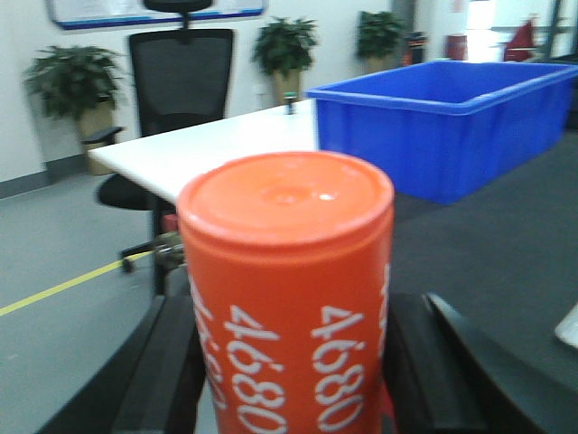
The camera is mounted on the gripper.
[INFO] blue bin position in the image: x=442, y=127
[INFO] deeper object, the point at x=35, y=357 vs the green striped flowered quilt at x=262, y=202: green striped flowered quilt not found
